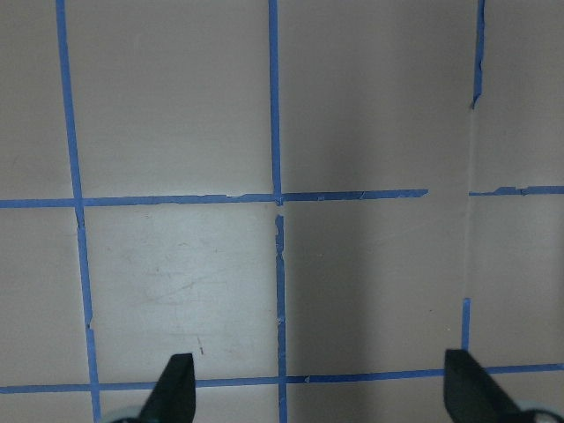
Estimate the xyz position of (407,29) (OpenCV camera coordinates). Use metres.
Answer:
(0.144, -0.215, 0.477)

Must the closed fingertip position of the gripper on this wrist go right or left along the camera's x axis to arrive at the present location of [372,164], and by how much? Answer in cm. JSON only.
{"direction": "right", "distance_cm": 9.5}

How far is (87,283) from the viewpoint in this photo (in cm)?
50.3

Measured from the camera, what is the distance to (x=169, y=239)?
0.500m

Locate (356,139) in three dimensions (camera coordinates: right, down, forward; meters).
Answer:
(0.087, -0.089, 0.493)

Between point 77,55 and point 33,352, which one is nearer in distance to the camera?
point 77,55

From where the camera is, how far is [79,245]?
1.629 feet

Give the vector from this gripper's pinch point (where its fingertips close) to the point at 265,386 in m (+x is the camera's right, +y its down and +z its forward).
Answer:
(-0.037, 0.168, 0.372)

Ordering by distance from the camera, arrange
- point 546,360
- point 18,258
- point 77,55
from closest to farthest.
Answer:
1. point 77,55
2. point 18,258
3. point 546,360

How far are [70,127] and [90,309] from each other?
223 mm

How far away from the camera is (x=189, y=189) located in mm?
493

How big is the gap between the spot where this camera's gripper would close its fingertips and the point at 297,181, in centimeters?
35.0

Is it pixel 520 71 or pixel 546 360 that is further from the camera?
pixel 546 360

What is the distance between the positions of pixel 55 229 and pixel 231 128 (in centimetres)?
24.5

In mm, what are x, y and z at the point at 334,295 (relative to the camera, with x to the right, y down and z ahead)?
(64, 105, 519)

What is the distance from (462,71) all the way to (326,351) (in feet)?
1.259

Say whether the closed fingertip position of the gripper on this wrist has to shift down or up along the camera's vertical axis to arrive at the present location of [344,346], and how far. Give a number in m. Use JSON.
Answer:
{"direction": "down", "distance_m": 0.116}

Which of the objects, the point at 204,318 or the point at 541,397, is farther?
the point at 541,397

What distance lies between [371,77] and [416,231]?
0.643 feet

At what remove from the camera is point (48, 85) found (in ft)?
1.538

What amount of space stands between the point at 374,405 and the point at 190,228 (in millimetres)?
336

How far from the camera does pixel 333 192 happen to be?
19.72 inches

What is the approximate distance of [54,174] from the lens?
0.483 meters

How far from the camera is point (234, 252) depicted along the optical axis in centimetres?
50.6

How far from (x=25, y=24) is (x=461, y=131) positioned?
20.54 inches

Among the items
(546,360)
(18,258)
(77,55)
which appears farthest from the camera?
(546,360)

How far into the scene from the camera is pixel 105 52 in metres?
0.467
